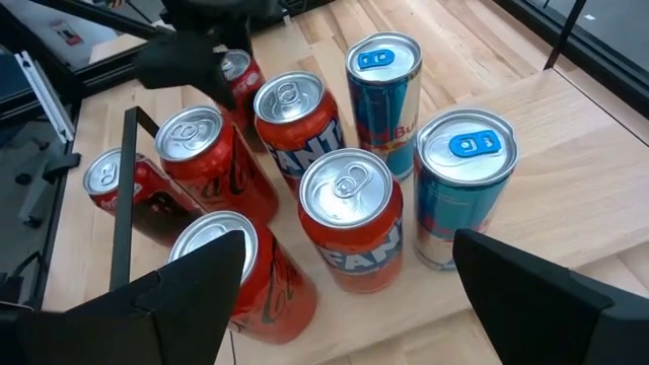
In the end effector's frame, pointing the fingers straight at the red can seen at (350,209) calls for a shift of 0.6cm right and 2.2cm down.
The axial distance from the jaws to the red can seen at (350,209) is 7.3cm.
